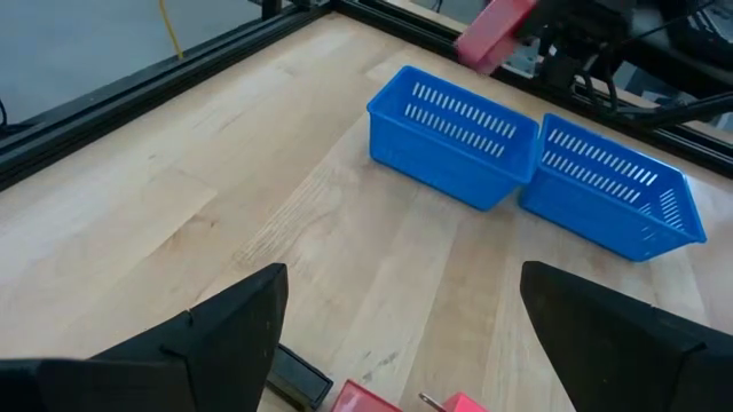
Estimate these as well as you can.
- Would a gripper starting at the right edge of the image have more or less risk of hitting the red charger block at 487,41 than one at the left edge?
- More
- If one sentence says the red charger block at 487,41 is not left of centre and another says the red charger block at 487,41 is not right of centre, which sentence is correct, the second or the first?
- The first
